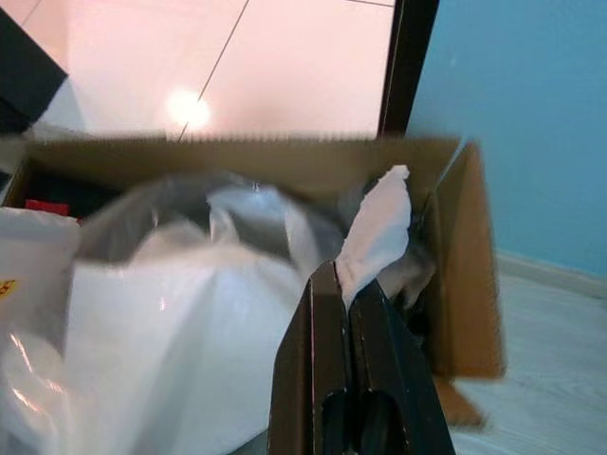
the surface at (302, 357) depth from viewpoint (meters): 0.071
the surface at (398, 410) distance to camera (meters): 0.063
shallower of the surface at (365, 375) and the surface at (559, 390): surface at (365, 375)
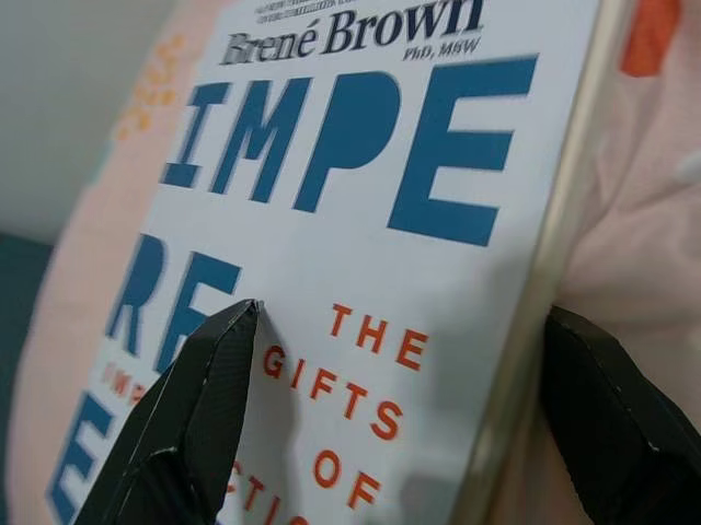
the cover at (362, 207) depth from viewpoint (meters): 0.108
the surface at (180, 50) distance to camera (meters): 0.192
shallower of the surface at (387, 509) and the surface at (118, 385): surface at (387, 509)
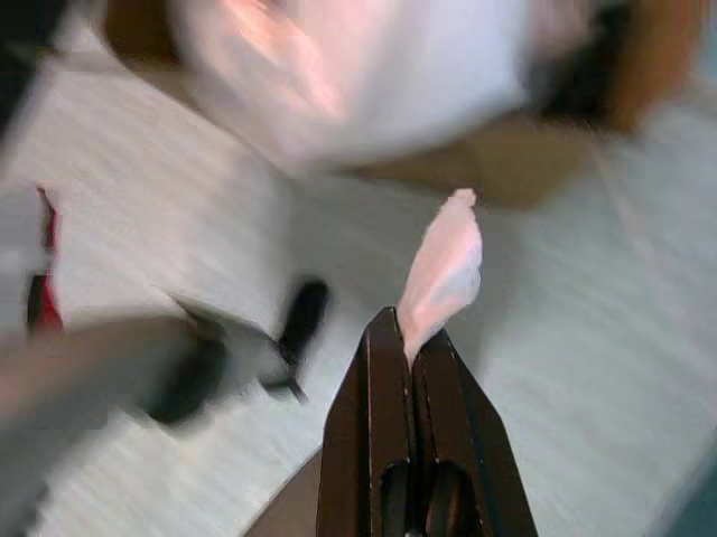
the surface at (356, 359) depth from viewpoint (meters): 0.084
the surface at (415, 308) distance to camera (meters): 0.087
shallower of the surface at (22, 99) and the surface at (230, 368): surface at (230, 368)
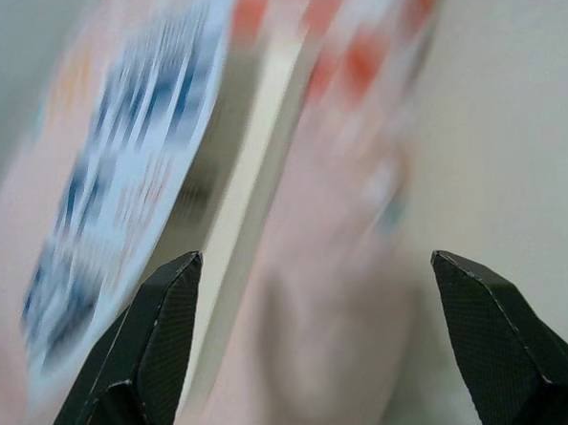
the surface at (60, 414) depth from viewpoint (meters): 0.062
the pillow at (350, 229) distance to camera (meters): 0.201
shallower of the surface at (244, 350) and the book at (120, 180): surface at (244, 350)
